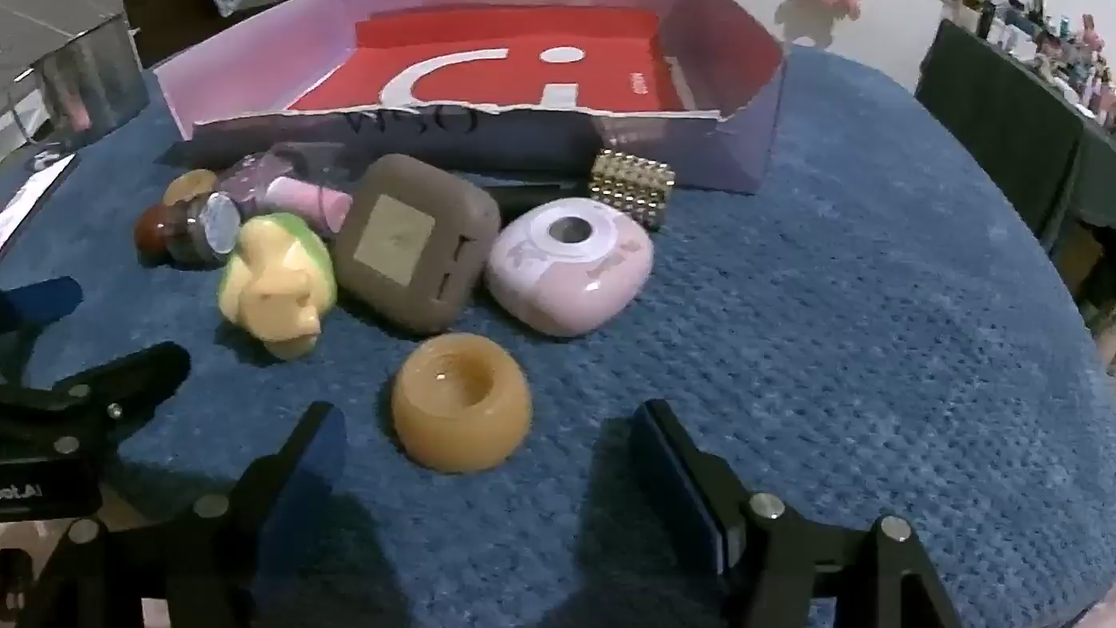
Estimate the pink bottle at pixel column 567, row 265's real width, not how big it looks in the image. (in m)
0.043
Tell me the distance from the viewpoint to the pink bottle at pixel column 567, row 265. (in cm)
13.7
